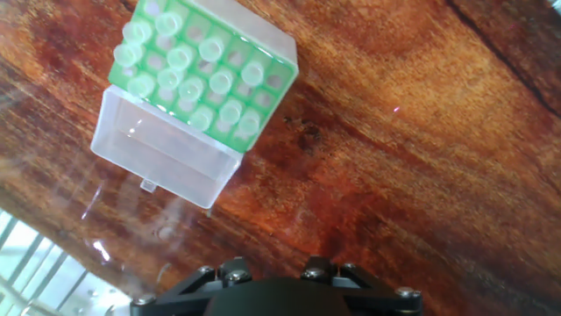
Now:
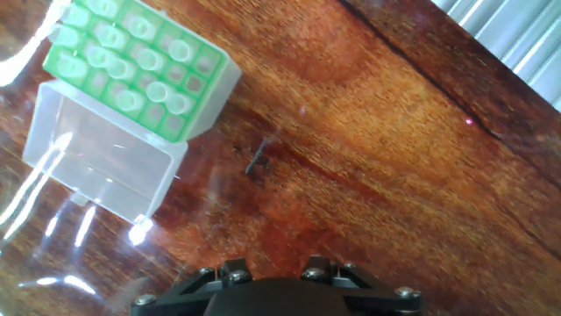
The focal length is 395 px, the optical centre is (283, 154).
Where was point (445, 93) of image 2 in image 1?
[510, 67]
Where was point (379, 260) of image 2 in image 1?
[417, 218]
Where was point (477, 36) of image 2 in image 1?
[555, 6]
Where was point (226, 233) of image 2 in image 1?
[275, 194]
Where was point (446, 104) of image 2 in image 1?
[509, 79]
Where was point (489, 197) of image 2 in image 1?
[533, 168]
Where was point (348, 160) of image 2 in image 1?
[399, 131]
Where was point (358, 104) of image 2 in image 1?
[417, 76]
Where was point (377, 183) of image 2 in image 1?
[425, 153]
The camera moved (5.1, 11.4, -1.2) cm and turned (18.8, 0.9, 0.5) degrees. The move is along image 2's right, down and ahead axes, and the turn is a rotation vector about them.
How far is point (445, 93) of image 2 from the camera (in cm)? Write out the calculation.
Same point in image 1: (510, 67)
Lens distortion: small
With the camera's turn undone = (510, 67) rotated by (-18.8, -0.9, -0.5) degrees = (498, 196)
Disparity in y = 196 - 93 = 103 px
Pixels from centre = 196 - 154 = 42 px
Depth = (focal length * move down - pixels from centre * move ahead) / disparity = (395 * 11.4 - 42 * (-1.2)) / 103 = (4503 - (-50.4)) / 103 = 4553.4 / 103 = 44.2 cm
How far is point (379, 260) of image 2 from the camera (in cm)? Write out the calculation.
Same point in image 1: (417, 218)
Lens distortion: small
With the camera's turn undone = (417, 218) rotated by (-18.8, -0.9, -0.5) degrees = (427, 362)
Disparity in y = 362 - 260 = 102 px
Pixels from centre = 362 - 154 = 208 px
Depth = (focal length * move down - pixels from centre * move ahead) / disparity = (395 * 11.4 - 208 * (-1.2)) / 102 = (4503 - (-249.6)) / 102 = 4752.6 / 102 = 46.6 cm
